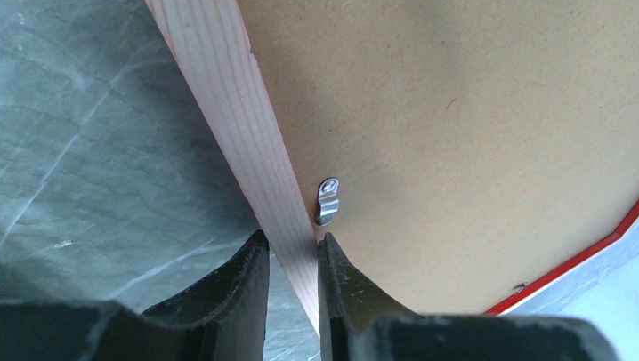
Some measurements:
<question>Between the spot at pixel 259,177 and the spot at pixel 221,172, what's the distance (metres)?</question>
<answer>Close to 0.019 m.</answer>
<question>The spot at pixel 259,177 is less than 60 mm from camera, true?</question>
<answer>No</answer>
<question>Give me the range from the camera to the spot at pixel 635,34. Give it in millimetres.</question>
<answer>The spot at pixel 635,34 sits about 164 mm away.</answer>
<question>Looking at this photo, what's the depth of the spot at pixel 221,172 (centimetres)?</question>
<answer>It's roughly 12.4 cm from the lens.</answer>
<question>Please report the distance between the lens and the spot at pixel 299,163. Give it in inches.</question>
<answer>It's 5.0 in away.</answer>
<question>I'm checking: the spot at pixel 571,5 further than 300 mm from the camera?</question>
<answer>No</answer>
